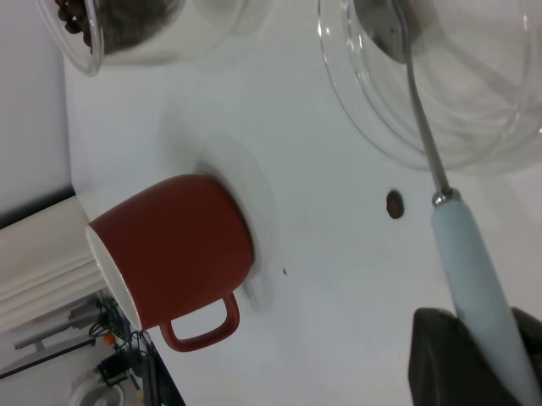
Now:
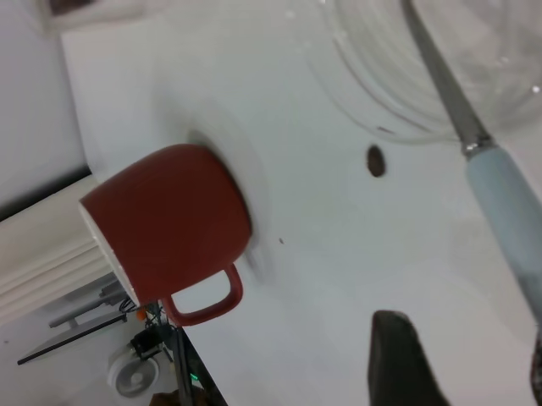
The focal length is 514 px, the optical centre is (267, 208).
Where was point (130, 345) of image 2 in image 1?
[96, 370]
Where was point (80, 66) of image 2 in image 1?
[80, 90]
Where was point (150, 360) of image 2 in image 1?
[115, 387]
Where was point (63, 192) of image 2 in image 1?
[45, 211]
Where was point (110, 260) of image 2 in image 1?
[110, 283]
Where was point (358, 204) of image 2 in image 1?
[371, 241]
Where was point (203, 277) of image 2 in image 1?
[204, 304]
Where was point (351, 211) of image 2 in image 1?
[363, 247]
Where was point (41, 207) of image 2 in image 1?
[21, 226]
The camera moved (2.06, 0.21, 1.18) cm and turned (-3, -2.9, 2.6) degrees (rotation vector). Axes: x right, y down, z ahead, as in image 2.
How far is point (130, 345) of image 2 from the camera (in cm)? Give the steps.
Match in image 1: (96, 370)
Lens distortion: small
With the camera's turn undone = (96, 370) rotated by (3, 2.9, -2.6) degrees = (133, 345)
Shift in x = 133 - 130 = 3 px, too small to triangulate
Depth by eye ~ 254.3 cm
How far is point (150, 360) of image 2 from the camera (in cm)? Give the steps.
Match in image 1: (115, 387)
Lens distortion: small
With the camera's turn undone = (115, 387) rotated by (3, 2.9, -2.6) degrees = (153, 361)
Shift in x = 153 - 150 = 3 px, too small to triangulate
Depth by eye ~ 321.4 cm
